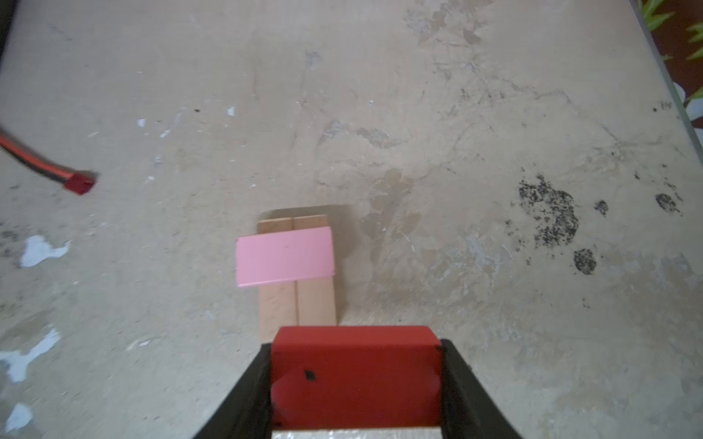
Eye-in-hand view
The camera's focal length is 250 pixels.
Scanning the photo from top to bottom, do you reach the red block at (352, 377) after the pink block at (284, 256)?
Yes.
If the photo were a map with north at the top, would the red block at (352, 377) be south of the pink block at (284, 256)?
Yes.
